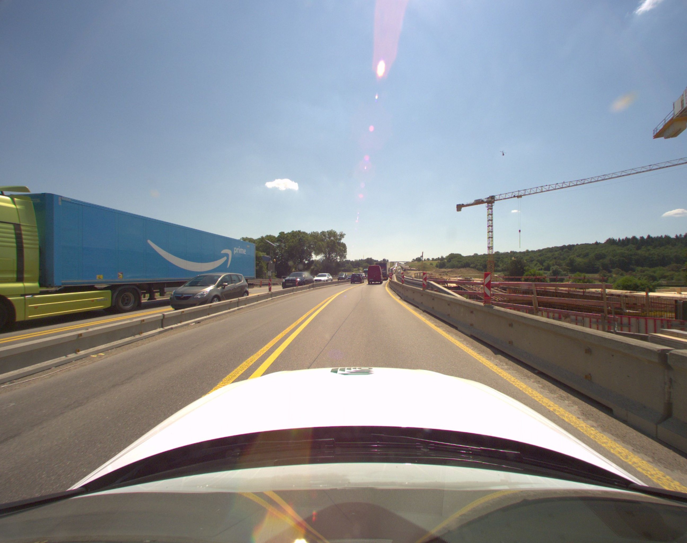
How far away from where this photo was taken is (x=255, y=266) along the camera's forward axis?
70.3ft

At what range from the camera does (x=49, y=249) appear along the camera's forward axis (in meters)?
7.88

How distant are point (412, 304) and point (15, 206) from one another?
13609mm

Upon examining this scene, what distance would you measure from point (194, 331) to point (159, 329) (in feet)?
2.62

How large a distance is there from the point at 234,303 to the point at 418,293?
7.76m

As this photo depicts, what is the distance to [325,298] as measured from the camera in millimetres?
15487

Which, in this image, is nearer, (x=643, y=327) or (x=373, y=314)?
(x=373, y=314)

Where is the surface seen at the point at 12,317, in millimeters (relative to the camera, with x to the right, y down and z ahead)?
(-9207, 1293, 7044)

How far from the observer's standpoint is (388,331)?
6526 mm

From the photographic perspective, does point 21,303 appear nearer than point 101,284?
Yes

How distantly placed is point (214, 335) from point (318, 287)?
1955 centimetres

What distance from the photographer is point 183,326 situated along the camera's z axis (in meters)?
7.36

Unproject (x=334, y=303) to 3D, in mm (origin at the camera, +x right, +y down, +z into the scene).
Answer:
(-671, 1634, 12734)

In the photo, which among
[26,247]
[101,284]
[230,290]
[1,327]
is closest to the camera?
[1,327]

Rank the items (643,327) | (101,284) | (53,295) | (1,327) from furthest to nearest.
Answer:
(643,327) > (101,284) > (53,295) > (1,327)

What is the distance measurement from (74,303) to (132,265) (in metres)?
2.45

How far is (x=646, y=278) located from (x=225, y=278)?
89469 mm

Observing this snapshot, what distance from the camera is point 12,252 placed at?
7055mm

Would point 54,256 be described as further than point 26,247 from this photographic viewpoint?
Yes

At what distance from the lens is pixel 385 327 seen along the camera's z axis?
705 cm

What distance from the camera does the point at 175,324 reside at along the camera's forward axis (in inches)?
282

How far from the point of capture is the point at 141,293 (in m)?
11.1

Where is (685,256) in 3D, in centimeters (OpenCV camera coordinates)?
(7689, -304, 5868)
